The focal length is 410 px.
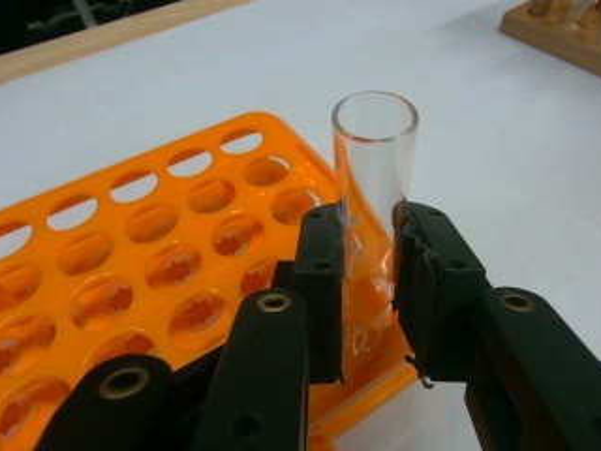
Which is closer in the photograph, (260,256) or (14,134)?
(260,256)

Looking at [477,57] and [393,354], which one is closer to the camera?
[393,354]

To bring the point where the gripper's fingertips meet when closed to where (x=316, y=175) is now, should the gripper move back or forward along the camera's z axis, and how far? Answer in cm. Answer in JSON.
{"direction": "forward", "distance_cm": 4.5}

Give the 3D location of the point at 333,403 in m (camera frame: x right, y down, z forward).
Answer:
(0.009, 0.047, 0.107)

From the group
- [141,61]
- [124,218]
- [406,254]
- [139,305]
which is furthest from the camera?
[141,61]

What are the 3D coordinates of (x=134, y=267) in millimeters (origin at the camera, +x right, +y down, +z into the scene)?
(-55, 14, 140)

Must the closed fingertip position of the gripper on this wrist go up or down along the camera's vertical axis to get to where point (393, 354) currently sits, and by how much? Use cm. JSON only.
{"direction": "down", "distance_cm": 2.6}

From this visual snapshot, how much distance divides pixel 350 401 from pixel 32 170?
232 millimetres

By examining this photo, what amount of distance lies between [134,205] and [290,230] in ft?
0.198

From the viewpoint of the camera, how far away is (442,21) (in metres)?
0.321

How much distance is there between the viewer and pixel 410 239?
0.087 meters

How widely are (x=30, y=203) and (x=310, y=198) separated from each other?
10.5 centimetres

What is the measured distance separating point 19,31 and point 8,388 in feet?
5.274

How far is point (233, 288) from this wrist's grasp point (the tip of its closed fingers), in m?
0.045

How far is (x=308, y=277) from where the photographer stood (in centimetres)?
7.7

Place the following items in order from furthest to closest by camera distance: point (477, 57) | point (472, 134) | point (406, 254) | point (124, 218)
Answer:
point (477, 57) > point (472, 134) > point (124, 218) > point (406, 254)

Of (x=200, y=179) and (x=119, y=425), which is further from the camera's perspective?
(x=200, y=179)

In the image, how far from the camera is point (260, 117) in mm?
182

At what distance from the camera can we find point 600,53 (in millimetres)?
251

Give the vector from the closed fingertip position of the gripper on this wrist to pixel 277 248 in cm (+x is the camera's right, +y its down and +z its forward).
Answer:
(-2.6, 0.0, 2.5)

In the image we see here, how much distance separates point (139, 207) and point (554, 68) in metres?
0.280

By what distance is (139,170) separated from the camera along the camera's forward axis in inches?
6.67

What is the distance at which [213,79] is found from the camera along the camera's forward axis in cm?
29.2

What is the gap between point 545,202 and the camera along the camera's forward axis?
0.644 feet

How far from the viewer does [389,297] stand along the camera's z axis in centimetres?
9.6

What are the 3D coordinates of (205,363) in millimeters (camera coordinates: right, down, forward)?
(-16, 23, 70)
